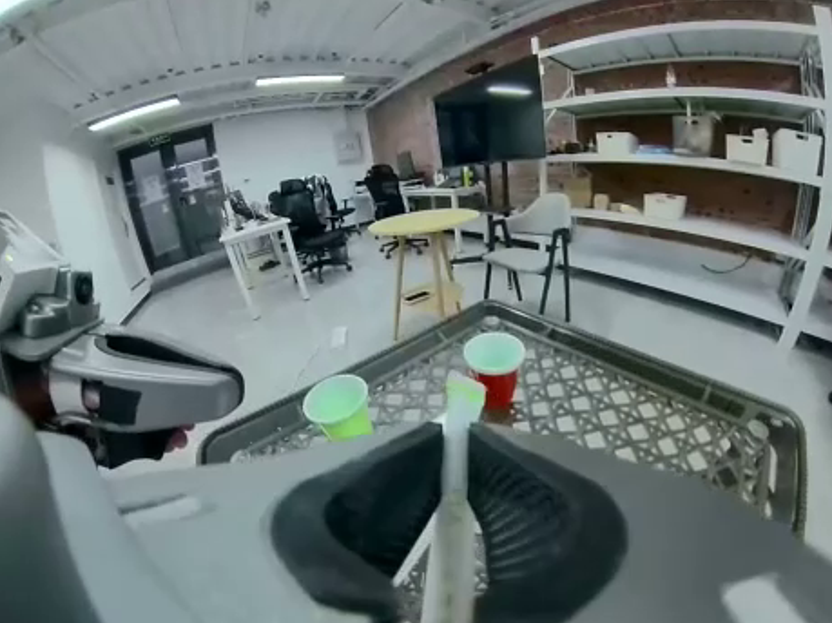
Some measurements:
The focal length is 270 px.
(1) gripper aperture needed for the red cup seen at (493, 355), in inches? Digits only.
Solution: 2.1
(2) What's the real length of the red cup seen at (493, 355), longest dimension, in inches? Digits only.
Solution: 3.9
